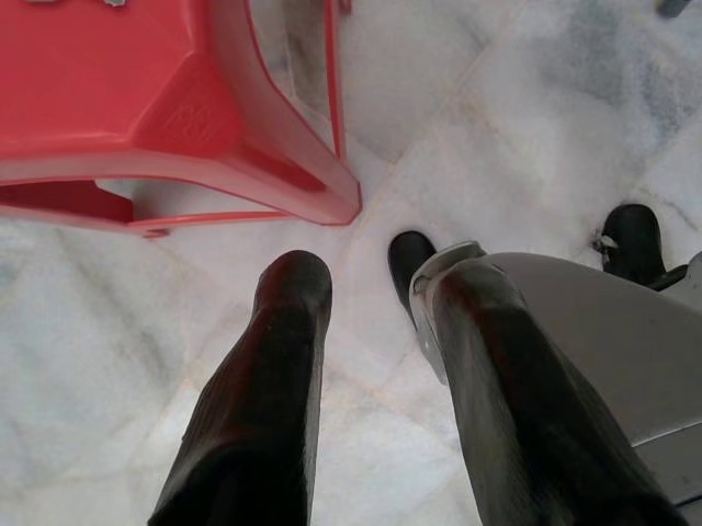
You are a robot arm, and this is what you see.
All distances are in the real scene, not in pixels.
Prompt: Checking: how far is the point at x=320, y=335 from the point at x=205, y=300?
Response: 24.1 inches

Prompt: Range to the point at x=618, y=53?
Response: 22.9 inches

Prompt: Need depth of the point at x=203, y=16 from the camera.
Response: 6.3 inches

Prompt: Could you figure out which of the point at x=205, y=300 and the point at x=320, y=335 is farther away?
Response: the point at x=205, y=300

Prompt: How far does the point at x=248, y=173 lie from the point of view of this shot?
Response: 10.1 inches

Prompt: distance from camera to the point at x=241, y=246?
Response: 25.2 inches

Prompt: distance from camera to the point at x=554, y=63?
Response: 23.2 inches

